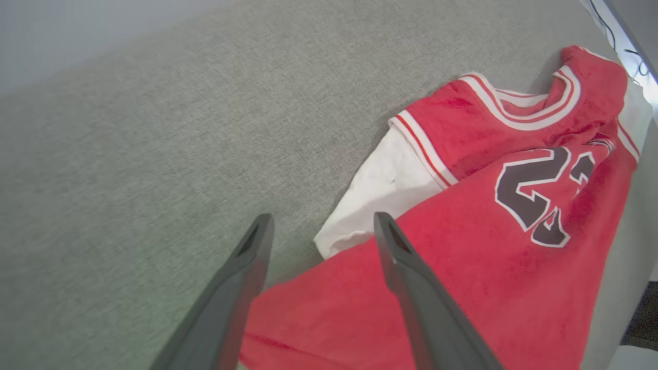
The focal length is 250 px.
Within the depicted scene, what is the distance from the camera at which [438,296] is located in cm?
6.6

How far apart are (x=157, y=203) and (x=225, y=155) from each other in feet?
0.152

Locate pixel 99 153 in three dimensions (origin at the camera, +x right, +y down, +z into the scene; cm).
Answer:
(-13.0, -1.5, 14.1)

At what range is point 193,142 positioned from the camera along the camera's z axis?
155 millimetres

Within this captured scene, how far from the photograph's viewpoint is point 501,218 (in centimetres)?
16.8

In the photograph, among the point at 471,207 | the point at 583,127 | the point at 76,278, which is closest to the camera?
the point at 76,278

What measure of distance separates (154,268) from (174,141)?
0.074 metres

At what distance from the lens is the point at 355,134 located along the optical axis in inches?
7.33

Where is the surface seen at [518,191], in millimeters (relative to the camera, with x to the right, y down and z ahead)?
(135, 9, 175)

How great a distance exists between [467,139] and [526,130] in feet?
0.215

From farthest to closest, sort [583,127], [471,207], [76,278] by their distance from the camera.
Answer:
[583,127], [471,207], [76,278]

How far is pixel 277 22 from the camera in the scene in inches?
7.73

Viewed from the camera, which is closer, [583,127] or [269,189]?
[269,189]

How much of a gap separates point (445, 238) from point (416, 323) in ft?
0.351

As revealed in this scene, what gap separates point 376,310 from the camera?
136mm

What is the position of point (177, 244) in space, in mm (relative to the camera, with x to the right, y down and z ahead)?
(-83, 37, 139)

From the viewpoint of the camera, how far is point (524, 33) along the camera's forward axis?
0.951 ft

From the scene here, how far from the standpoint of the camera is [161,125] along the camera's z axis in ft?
0.502

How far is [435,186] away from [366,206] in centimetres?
5.4

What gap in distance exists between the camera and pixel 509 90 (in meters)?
0.244

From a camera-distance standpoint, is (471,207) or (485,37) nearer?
(471,207)

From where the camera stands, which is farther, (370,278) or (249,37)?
(249,37)

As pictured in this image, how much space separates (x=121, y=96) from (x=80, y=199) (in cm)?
6.5
